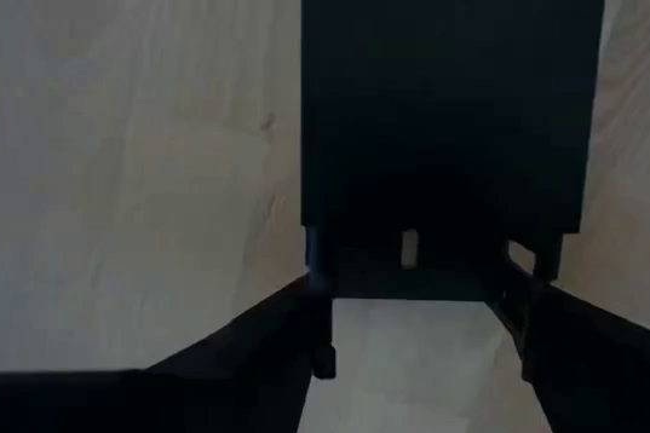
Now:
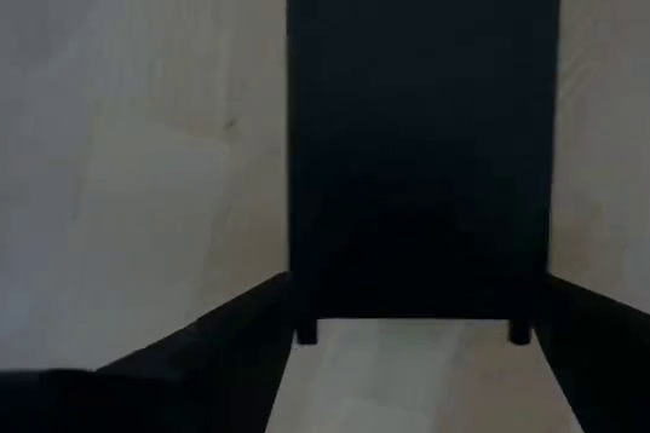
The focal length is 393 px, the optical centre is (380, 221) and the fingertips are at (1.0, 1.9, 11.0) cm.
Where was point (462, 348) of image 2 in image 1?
[497, 346]
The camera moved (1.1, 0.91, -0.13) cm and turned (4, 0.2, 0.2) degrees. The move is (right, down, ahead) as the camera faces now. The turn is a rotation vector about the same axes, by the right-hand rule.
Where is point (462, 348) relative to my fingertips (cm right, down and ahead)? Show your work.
Same point in image 1: (497, 346)
Lens distortion: small
Corrected for the turn = (497, 346) rotated by (-4, -0.2, -0.2) degrees = (499, 376)
Shift in x = 499 − 462 = 37 px
Pixels from centre = 499 − 380 = 119 px
Depth = (focal length × move right − pixels from centre × move ahead) ÷ shift = (393 × 1.1 − 119 × (-0.13)) ÷ 37 = (432.3 − (-15.47)) ÷ 37 = 447.77 ÷ 37 = 12.1 cm
Right of the camera = (x − centre x) × depth ÷ focal length = (462 − 380) × 12.1 ÷ 393 = 2.5 cm
Down from the camera = (y − centre y) × depth ÷ focal length = (348 − 221) × 12.1 ÷ 393 = 3.9 cm
Offset = (right, down, depth) − fingertips = (2.5, 3.9, 12.1) − (1.0, 1.9, 11.0) = (1.5, 2.0, 1.1) cm
Between the fingers? no
